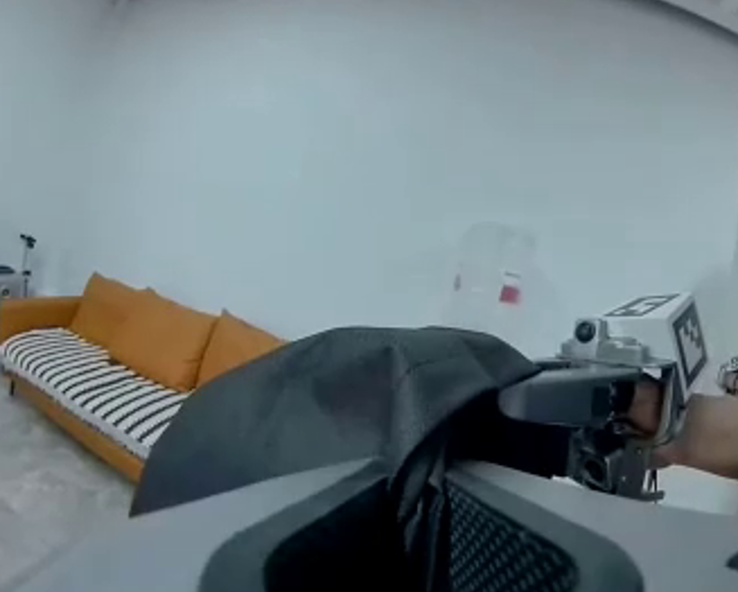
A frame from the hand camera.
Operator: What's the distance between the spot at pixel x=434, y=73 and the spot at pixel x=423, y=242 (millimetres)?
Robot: approx 796 millimetres
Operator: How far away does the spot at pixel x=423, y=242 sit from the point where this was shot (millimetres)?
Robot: About 1396 millimetres.
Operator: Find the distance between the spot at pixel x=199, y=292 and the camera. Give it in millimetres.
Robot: I'd say 1689 millimetres.
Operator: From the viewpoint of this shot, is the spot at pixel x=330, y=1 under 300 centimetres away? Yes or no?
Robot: Yes.
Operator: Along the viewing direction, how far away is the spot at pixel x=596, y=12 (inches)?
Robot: I'd say 45.2 inches.
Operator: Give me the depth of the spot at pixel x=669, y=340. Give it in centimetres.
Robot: 20.1 centimetres or so.
